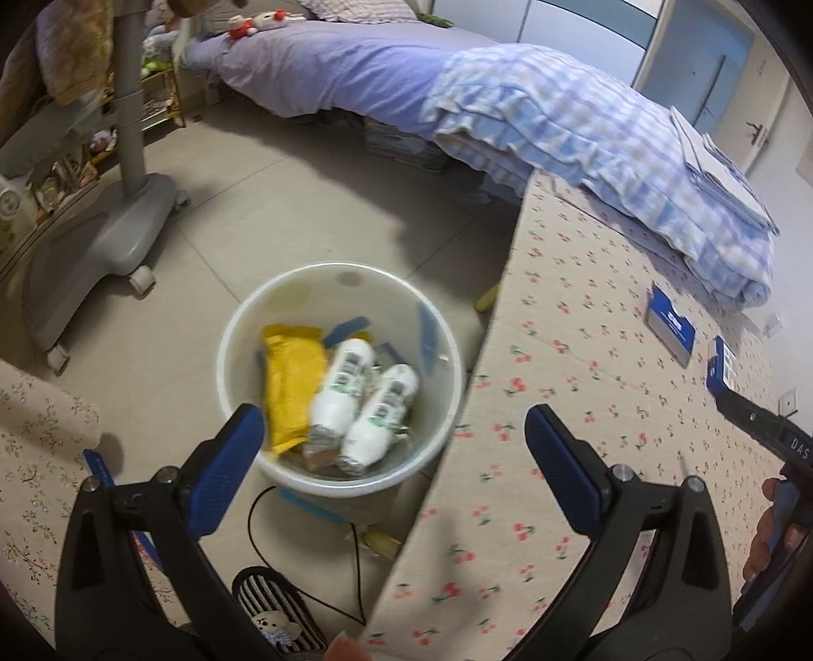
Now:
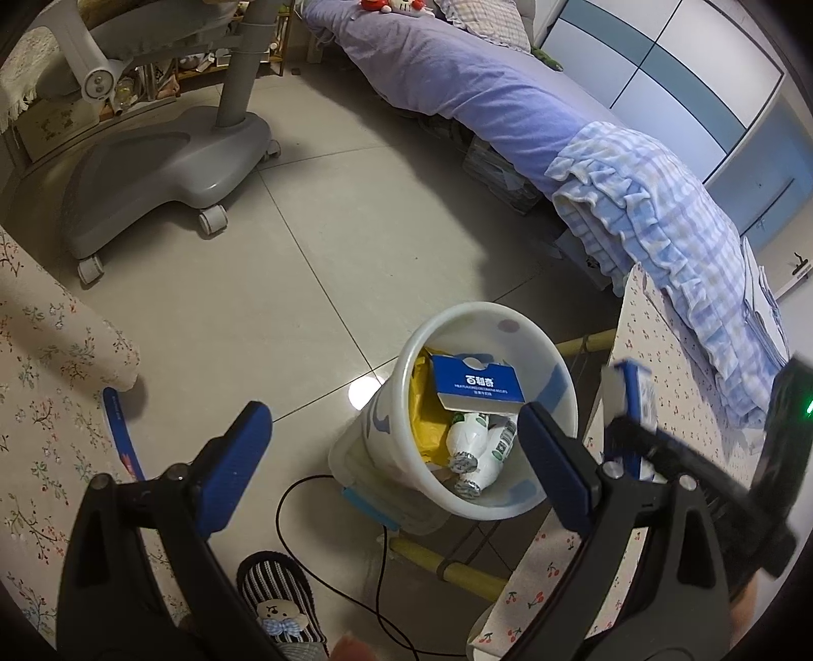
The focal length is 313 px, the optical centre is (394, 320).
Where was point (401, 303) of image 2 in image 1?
hidden
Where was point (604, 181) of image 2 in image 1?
[474, 100]
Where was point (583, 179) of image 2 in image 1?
[452, 108]
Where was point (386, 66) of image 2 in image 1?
[264, 84]
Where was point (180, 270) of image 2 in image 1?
[127, 333]
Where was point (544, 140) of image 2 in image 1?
[414, 90]
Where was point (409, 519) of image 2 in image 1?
[350, 509]
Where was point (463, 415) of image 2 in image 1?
[321, 385]
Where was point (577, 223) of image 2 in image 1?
[473, 156]
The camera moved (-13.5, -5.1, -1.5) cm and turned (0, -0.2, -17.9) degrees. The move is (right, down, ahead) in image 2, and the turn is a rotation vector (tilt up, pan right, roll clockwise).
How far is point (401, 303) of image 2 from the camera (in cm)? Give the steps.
In image 1: hidden, so can't triangulate
Estimated depth ~ 62.1 cm
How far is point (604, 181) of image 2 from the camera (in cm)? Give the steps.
In image 1: (474, 100)
Lens distortion: too large to triangulate
Estimated depth ~ 41.3 cm
